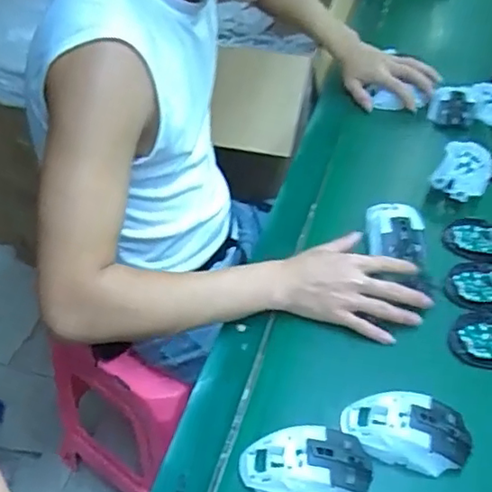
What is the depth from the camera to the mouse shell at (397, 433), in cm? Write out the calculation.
Edge pixels: (342, 411), (471, 450)
Real span across the line of sight ≈ 12.7 cm
Span in pixels = √((471 − 342)² + (450 − 411)²) = 135 px
Focal length ≈ 600 px
Distance from the camera = focal length × real span ÷ span in pixels = 600 × 12.7 ÷ 135 = 56.4 cm
